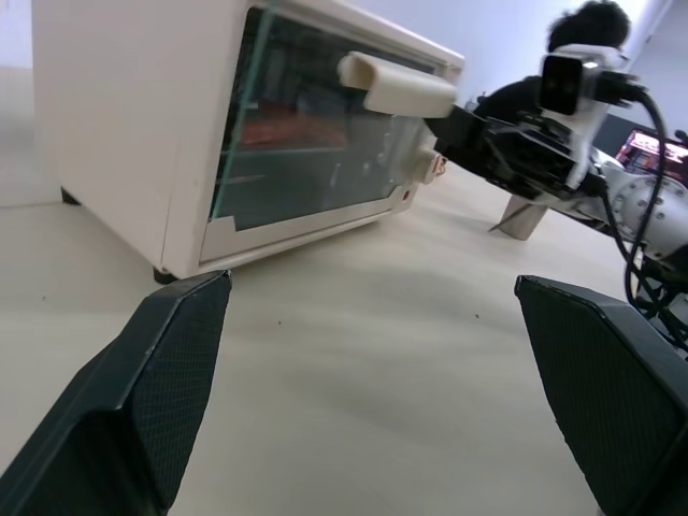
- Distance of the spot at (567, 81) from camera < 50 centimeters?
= Yep.
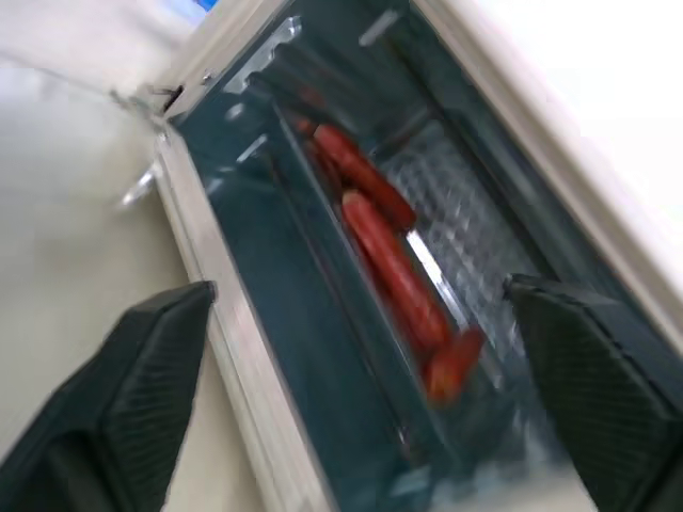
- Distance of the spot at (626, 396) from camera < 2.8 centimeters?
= Nope.
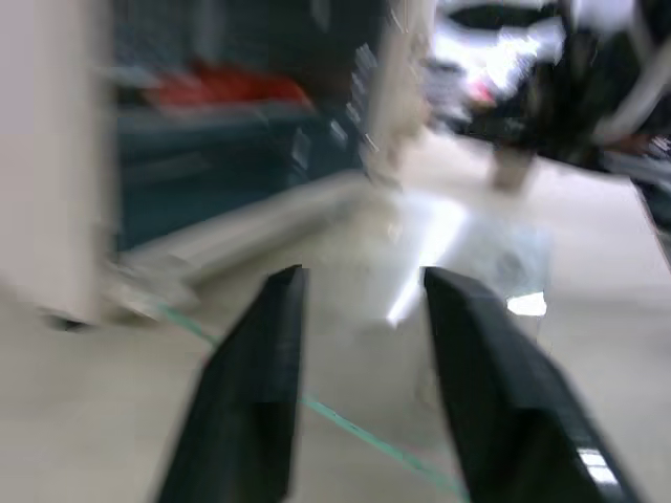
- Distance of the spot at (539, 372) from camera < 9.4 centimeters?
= Yep.
